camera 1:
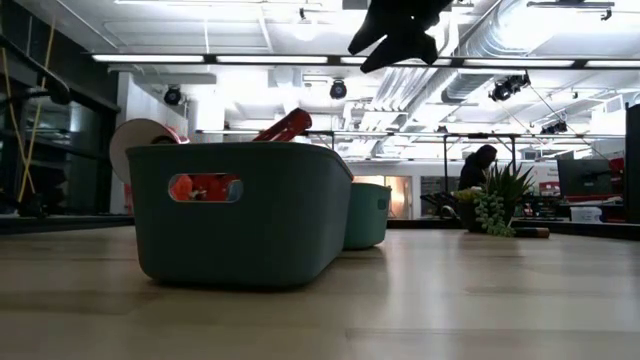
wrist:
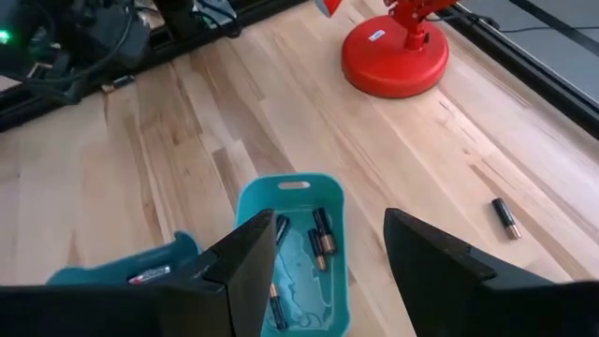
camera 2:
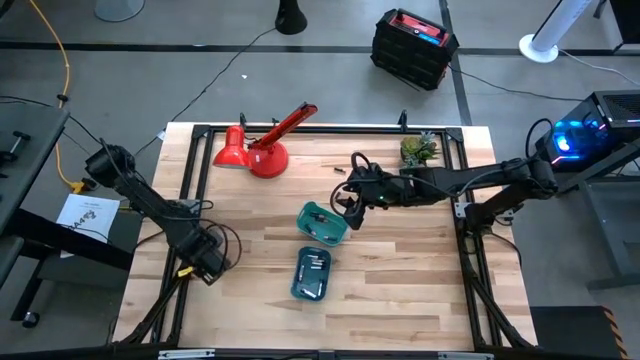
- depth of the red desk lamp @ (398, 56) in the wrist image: 16.1 inches.
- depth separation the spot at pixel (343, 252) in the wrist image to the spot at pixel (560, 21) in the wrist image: 51.4 inches.
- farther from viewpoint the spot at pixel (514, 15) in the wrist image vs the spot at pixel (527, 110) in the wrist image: The spot at pixel (514, 15) in the wrist image.
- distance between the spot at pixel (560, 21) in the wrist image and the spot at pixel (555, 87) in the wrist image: 69.2 inches.
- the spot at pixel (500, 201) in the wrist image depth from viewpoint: 12.5 inches.
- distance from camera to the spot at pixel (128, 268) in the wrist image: 12.5 inches.
